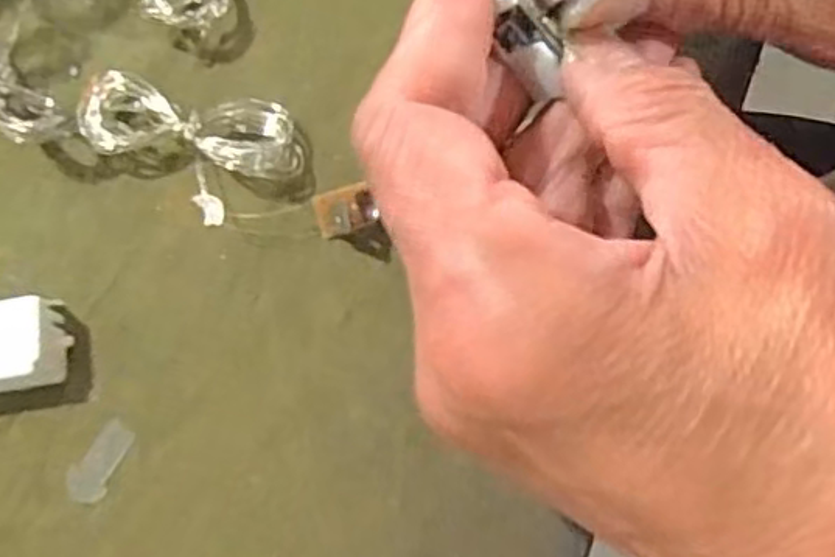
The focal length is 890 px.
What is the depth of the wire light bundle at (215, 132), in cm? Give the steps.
Endpoints: (77, 108), (307, 146)
Real size ≈ 5.6 cm
Size in the image = √((307 − 77)² + (146 − 108)²) = 233 px
Depth = focal length × real size ÷ size in the image = 890 × 5.6 ÷ 233 = 21.4 cm
